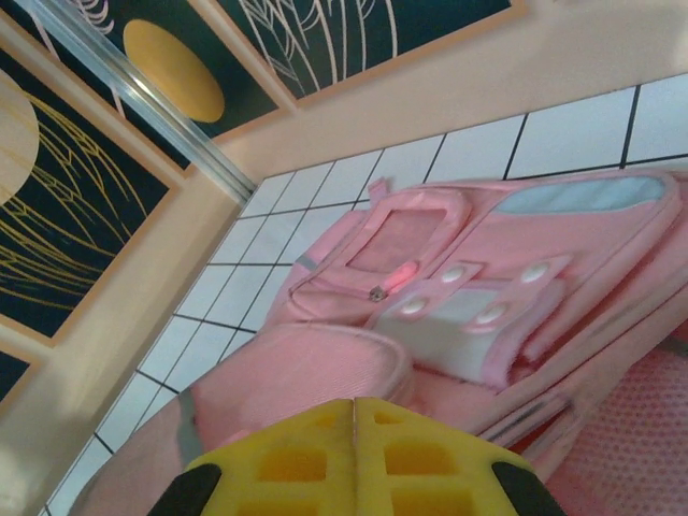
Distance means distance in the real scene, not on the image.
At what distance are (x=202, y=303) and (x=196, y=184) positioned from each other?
0.863 feet

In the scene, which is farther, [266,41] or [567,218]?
[266,41]

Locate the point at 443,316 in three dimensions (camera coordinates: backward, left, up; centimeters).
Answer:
(-22.6, -5.3, -2.9)

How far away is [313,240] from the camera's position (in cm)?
56.3

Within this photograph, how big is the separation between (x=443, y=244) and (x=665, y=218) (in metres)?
0.136

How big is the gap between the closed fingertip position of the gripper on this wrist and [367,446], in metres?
0.026

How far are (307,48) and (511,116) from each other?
0.820ft

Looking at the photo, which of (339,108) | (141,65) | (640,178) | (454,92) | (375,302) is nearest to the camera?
(640,178)

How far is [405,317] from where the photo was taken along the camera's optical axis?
9.78 inches

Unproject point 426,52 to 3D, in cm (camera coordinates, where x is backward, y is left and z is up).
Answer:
(-44.3, -8.7, 22.1)

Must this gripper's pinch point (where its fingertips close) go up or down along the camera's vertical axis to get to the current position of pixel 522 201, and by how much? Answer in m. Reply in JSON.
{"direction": "up", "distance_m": 0.076}

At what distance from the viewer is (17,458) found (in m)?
0.610

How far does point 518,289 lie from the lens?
0.204 m

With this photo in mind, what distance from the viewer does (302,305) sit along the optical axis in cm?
34.4

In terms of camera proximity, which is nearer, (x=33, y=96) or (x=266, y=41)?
(x=266, y=41)

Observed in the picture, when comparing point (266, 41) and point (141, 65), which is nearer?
point (266, 41)

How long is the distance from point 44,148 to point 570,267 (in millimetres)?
729

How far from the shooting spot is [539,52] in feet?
1.284

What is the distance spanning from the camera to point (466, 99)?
0.469 meters

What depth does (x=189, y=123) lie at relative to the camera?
2.466 feet

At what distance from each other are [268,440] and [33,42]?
0.797 metres

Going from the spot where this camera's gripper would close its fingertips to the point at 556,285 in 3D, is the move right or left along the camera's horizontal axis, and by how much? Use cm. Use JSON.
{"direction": "right", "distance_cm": 9.1}

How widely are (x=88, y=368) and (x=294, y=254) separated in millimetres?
397

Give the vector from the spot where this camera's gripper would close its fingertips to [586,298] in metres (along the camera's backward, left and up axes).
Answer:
(-0.085, -0.100, 0.019)

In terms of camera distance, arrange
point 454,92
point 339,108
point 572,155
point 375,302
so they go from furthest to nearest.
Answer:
1. point 339,108
2. point 454,92
3. point 572,155
4. point 375,302

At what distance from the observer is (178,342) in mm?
623

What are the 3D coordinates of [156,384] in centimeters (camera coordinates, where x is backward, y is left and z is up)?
(-58.8, 26.1, -16.9)
